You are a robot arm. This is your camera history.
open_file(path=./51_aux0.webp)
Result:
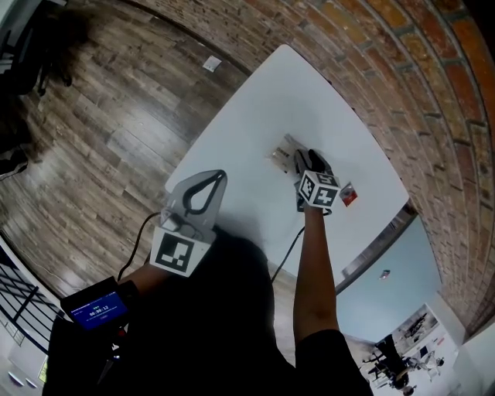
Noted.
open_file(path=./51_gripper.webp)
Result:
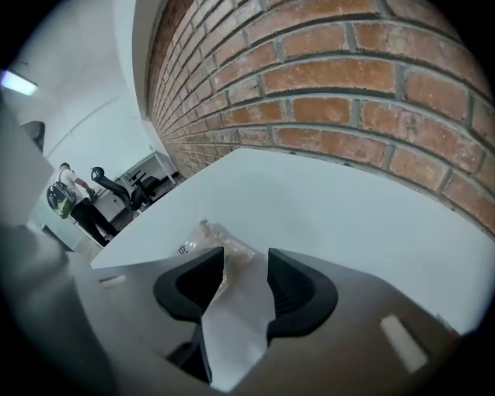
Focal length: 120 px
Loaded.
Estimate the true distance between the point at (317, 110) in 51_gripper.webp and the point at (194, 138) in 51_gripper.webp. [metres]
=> roughly 0.641 metres
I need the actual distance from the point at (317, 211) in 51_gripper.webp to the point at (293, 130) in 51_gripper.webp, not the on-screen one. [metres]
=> roughly 0.175 metres
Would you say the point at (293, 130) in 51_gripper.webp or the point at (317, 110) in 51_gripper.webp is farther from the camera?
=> the point at (293, 130) in 51_gripper.webp
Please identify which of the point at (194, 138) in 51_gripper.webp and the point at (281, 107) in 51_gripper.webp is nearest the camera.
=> the point at (281, 107) in 51_gripper.webp
